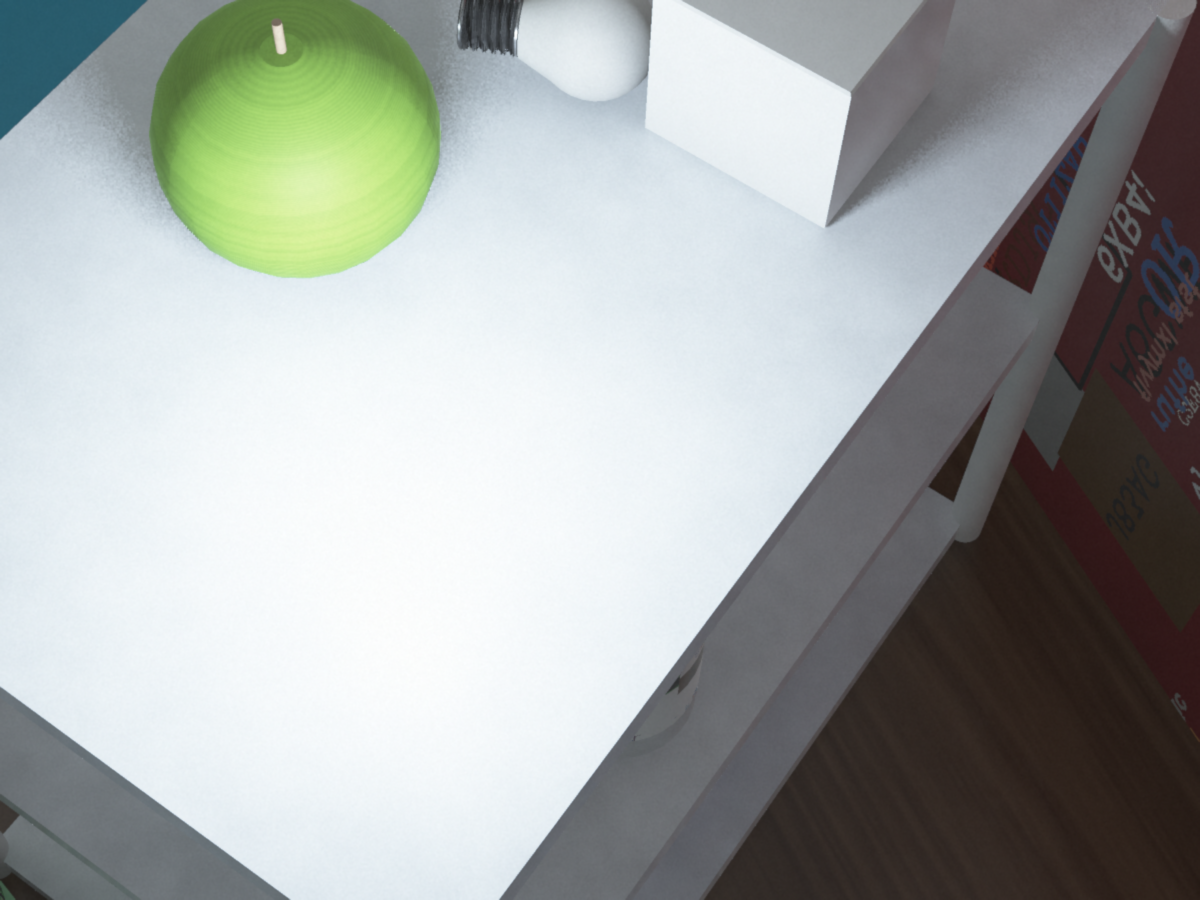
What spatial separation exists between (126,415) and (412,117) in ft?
0.349

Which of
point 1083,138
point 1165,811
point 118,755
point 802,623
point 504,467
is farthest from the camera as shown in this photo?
point 1165,811

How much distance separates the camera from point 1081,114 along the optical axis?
58.8cm

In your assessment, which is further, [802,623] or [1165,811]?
[1165,811]

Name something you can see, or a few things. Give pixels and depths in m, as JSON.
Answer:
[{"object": "bulb", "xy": [566, 40], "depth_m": 0.561}]

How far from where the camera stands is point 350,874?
0.481 meters

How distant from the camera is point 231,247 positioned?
522 mm

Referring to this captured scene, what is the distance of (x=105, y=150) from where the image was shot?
57.6cm

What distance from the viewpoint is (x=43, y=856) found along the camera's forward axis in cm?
82.3

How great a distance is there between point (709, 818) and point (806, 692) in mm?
68

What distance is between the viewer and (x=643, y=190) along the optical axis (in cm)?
57.3

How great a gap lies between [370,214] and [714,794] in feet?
1.284

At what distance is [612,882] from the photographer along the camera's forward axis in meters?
0.652

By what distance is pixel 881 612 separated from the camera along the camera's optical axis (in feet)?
2.885

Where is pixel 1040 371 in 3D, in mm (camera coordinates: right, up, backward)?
(165, 29, -783)

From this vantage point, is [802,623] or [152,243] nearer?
[152,243]

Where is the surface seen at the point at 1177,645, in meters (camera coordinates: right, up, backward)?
(0.235, -0.080, -0.852)

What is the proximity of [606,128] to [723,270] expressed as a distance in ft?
0.184
